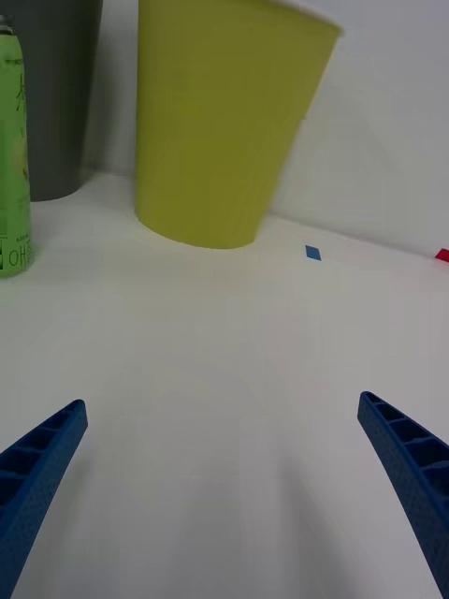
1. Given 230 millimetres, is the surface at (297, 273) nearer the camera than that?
No
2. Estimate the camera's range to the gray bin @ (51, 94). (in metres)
Approximately 0.35 metres
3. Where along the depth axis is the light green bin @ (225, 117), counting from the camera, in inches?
Approximately 13 inches
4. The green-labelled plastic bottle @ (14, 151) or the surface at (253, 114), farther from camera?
The surface at (253, 114)
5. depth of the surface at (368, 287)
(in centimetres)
Approximately 43 centimetres
